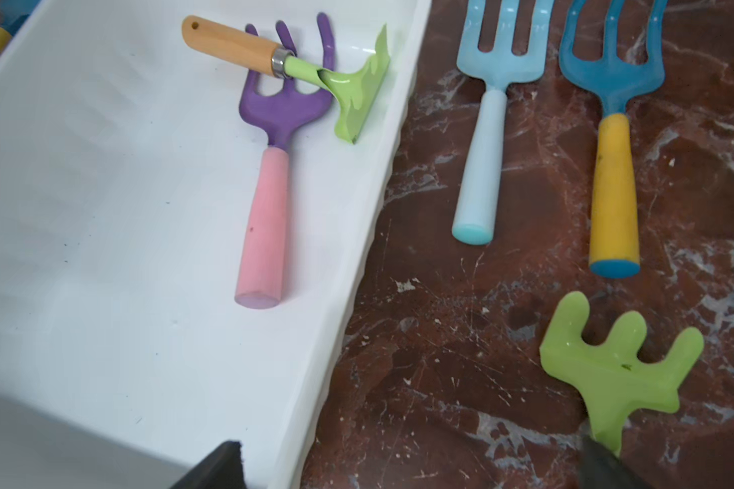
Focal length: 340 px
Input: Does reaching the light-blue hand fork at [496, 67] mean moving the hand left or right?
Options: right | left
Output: right
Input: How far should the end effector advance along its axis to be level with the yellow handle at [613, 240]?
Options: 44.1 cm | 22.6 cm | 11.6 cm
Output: 11.6 cm
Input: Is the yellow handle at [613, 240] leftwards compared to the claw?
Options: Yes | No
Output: No
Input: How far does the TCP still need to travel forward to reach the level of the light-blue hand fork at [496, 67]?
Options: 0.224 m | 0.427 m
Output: 0.224 m
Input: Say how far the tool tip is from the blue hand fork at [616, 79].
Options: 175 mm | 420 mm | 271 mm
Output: 271 mm
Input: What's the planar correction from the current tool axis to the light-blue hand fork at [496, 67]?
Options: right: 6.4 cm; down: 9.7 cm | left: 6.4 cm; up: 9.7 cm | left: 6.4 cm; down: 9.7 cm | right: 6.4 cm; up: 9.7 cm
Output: right: 6.4 cm; up: 9.7 cm
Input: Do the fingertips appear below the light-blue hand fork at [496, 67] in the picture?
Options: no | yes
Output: yes
